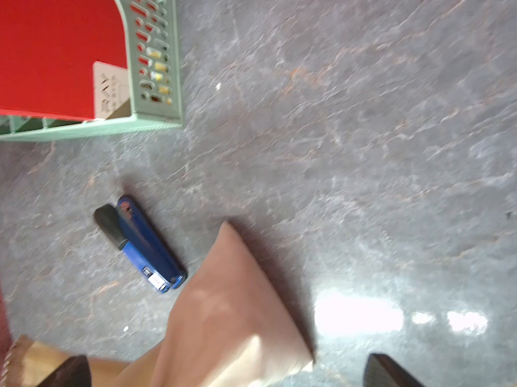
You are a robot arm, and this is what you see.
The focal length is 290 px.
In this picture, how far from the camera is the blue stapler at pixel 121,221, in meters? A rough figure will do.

I'd estimate 0.42 meters.

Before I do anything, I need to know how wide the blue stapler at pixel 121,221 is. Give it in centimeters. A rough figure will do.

5 centimeters, roughly.

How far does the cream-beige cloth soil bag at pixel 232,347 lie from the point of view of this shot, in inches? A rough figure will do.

About 10 inches from the camera.

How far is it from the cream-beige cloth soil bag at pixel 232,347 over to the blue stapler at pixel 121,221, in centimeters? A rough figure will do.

My estimate is 24 centimeters.

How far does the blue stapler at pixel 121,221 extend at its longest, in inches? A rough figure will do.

It measures roughly 6 inches.

